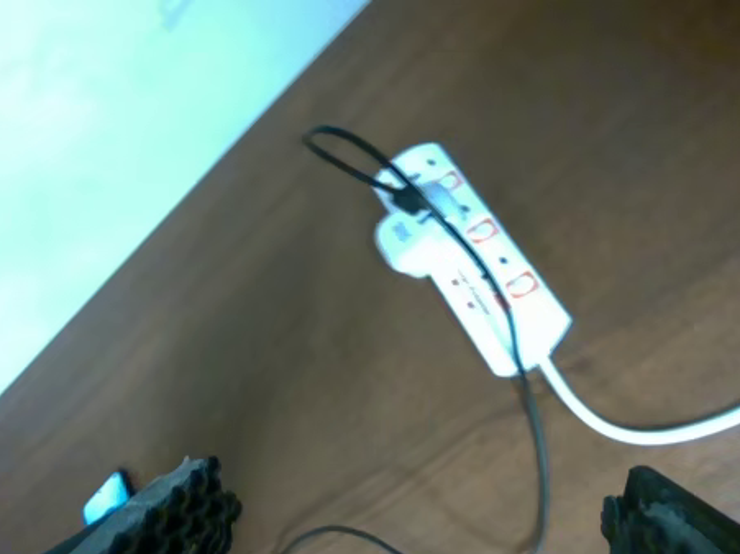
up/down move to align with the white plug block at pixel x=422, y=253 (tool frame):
down by 6.7 cm
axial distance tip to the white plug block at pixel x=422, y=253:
30.4 cm
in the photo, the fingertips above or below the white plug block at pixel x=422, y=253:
below
